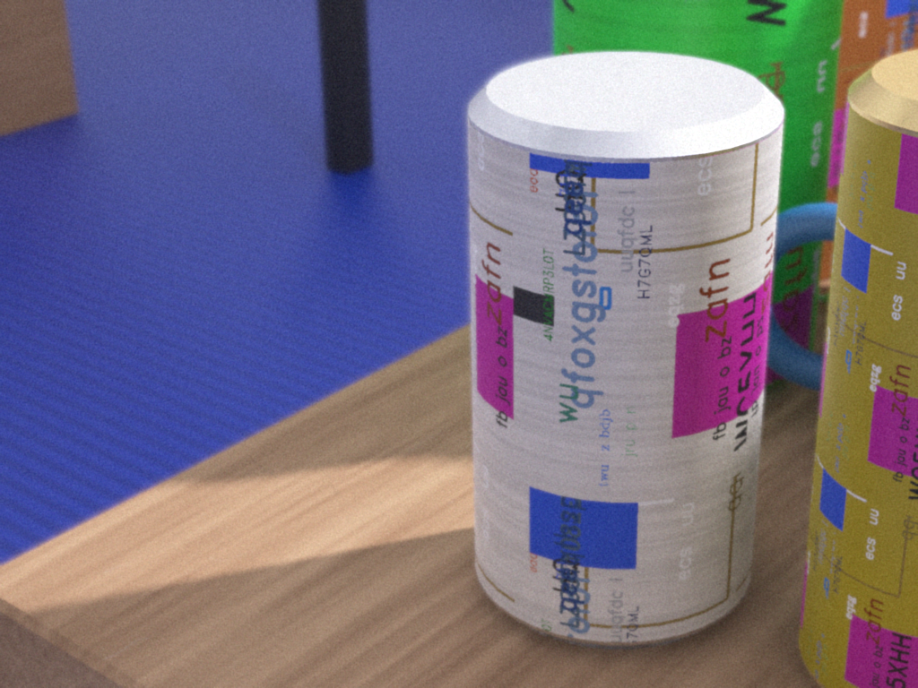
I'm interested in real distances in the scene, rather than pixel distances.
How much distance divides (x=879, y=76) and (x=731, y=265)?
49mm

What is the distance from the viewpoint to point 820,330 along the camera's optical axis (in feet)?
1.667

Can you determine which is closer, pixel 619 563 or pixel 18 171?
pixel 619 563

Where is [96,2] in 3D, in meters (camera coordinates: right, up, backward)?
(-0.868, 0.819, -3.794)

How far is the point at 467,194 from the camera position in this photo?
2.545 metres

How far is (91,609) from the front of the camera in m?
0.376

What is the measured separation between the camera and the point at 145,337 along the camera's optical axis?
2082mm

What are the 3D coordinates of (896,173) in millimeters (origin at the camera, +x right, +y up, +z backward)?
(78, 30, -283)

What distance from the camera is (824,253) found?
0.538m

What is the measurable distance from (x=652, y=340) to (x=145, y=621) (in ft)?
0.459

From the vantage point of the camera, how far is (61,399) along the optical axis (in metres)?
1.924

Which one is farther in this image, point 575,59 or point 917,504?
point 575,59

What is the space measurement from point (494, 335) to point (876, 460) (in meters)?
0.083

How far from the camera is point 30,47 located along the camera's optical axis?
9.374ft

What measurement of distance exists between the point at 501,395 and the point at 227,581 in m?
0.092

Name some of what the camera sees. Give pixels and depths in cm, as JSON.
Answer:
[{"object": "can", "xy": [619, 339], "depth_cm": 32.0}]

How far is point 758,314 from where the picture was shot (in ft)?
1.097

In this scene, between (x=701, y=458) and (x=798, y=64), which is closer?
(x=701, y=458)
